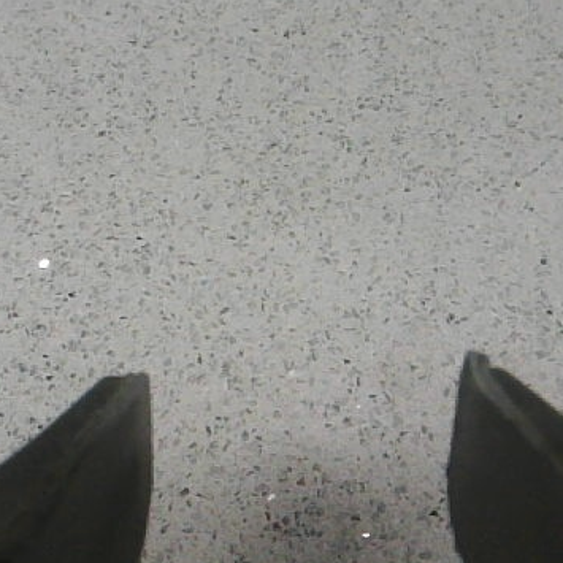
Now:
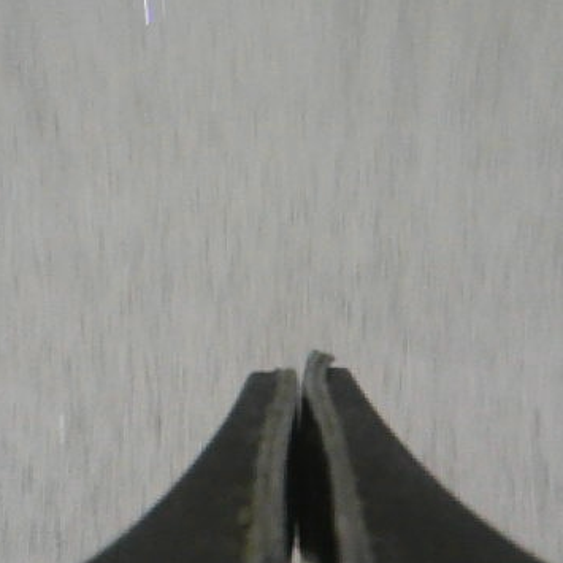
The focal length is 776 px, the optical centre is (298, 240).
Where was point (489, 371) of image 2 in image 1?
[495, 208]
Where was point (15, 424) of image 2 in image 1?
out of view
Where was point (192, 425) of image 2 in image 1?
[180, 264]
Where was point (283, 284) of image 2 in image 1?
[277, 116]
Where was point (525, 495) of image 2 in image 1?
[526, 335]
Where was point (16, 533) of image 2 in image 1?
[1, 370]
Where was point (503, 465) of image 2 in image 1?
[505, 304]
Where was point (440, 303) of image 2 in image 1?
[446, 136]
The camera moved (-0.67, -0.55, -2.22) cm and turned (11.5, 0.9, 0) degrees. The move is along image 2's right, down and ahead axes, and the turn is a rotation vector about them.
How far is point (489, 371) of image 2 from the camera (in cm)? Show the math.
Match in image 1: (495, 208)
Lens distortion: small
With the camera's turn undone = (495, 208) rotated by (-11.5, -0.9, 0) degrees = (484, 365)
Disparity in y = 365 − 371 = -6 px, too small to triangulate
Depth by eye ≈ 30.7 cm
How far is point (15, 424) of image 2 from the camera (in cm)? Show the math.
Match in image 1: out of view, so can't triangulate
Depth by eye ≈ 29.5 cm
